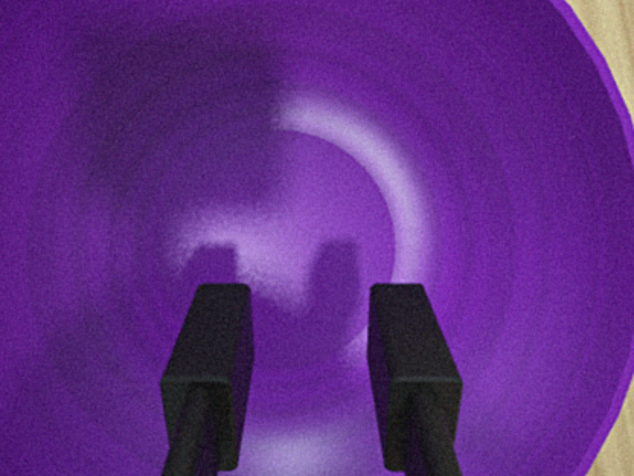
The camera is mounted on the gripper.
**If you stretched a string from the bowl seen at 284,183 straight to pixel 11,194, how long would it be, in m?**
0.070 metres

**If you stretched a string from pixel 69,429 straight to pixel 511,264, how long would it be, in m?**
0.123 metres

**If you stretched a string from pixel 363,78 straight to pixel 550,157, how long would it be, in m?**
0.055 metres

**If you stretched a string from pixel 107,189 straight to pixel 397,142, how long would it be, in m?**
0.084 metres

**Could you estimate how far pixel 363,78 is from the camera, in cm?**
14.8 centimetres

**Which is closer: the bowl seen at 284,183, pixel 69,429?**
pixel 69,429

